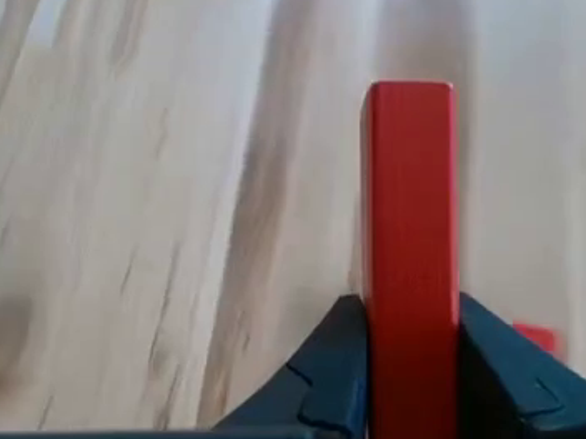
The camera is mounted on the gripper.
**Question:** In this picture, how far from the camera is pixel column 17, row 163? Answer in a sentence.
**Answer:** It's roughly 200 mm from the lens.

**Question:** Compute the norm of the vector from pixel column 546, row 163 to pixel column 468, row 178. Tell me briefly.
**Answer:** About 37 mm.

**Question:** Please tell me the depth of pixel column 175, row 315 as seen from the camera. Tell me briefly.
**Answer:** Estimated at 189 mm.

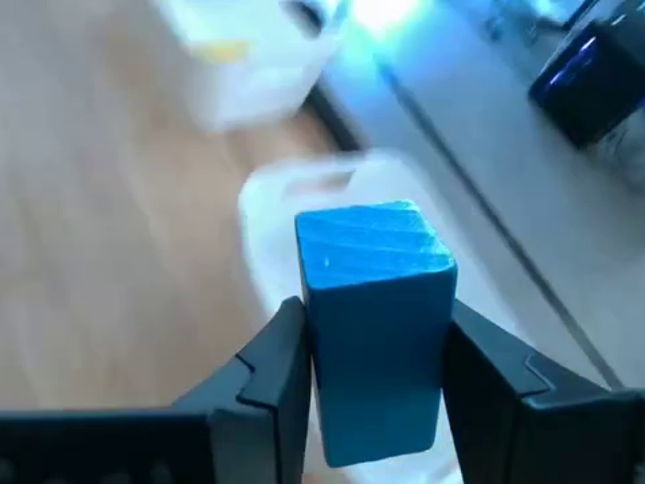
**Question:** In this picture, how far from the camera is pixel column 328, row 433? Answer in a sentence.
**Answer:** It's roughly 100 mm from the lens.

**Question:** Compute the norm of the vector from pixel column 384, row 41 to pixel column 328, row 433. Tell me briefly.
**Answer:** About 2488 mm.

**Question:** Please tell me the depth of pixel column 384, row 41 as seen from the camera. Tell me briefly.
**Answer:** Estimated at 2301 mm.

